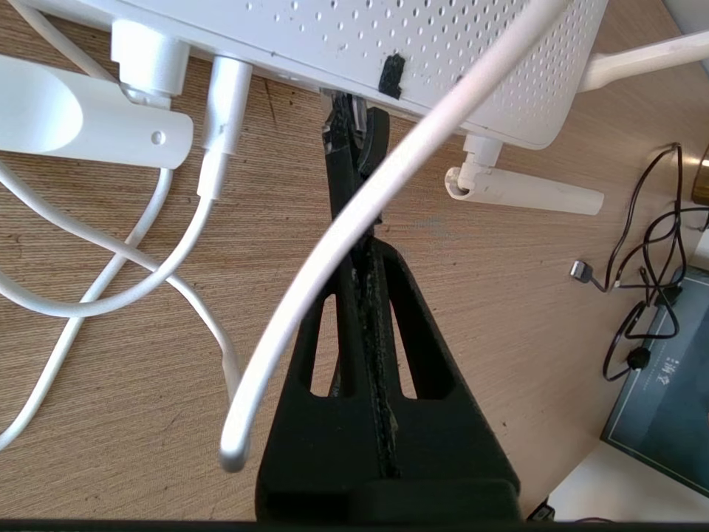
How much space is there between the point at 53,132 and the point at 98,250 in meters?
0.045

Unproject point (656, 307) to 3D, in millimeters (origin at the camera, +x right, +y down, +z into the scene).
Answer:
(459, 64, 759)

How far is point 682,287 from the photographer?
753mm

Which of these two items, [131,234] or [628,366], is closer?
[131,234]

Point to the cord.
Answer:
[316, 258]

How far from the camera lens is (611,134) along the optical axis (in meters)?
0.385

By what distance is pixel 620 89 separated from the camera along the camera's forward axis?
368mm

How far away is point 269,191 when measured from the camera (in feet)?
0.520

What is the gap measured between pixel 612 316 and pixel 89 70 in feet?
2.007

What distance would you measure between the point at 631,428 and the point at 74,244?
88.8cm

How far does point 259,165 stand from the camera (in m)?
0.152

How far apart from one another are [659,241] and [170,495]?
0.632 m

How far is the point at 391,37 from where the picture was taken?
126mm

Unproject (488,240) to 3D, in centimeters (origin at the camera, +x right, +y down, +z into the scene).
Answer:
(8.0, -1.5, 29.6)

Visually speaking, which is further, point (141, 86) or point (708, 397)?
point (708, 397)

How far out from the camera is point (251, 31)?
9.9cm

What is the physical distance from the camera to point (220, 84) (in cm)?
10.5

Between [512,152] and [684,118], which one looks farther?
[684,118]
